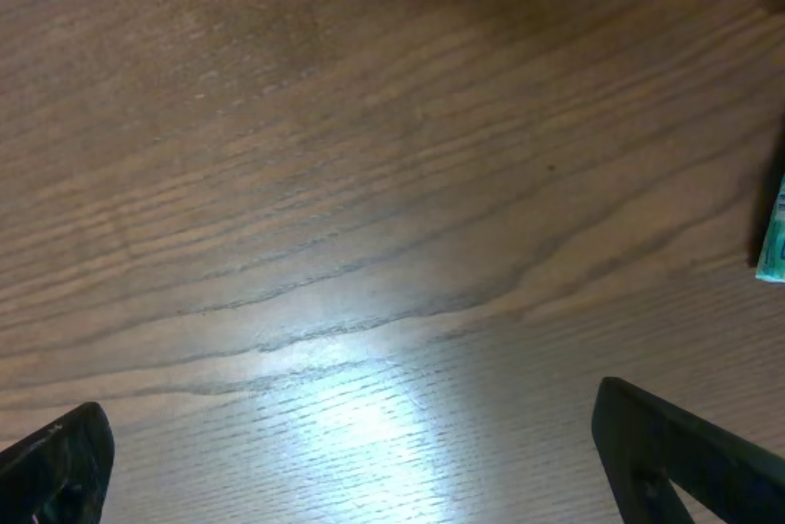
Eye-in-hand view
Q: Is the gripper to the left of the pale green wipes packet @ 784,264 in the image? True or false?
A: true
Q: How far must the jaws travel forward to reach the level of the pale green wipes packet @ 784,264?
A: approx. 108 millimeters
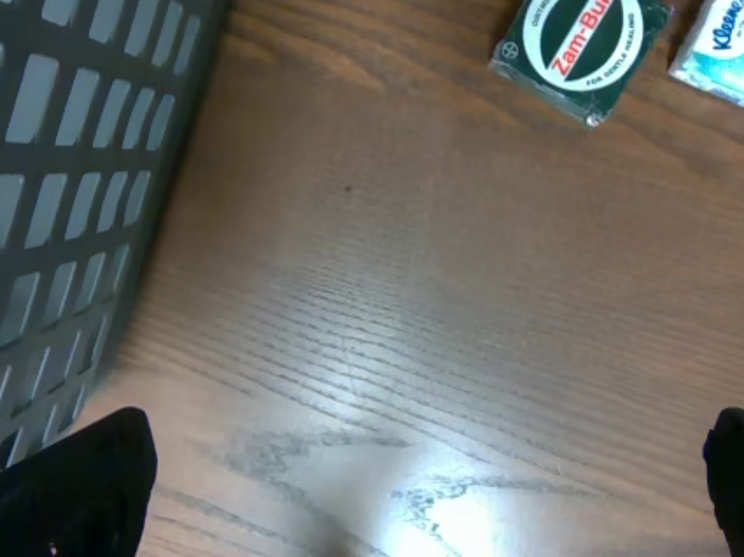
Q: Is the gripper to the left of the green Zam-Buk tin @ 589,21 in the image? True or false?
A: true
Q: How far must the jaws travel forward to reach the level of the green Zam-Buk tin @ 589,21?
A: approx. 211 millimeters
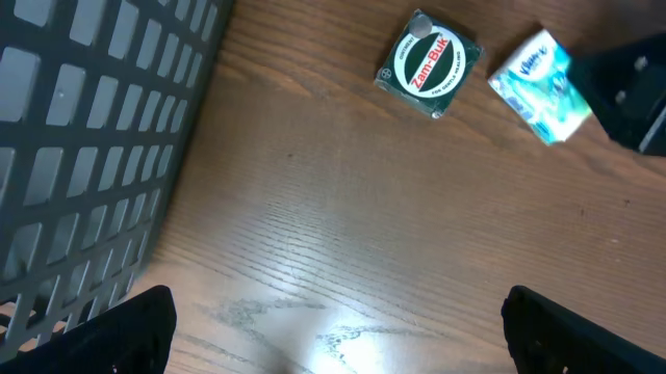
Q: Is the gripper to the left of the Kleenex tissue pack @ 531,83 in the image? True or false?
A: true
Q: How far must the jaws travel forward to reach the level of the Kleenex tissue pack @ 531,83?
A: approx. 200 millimeters
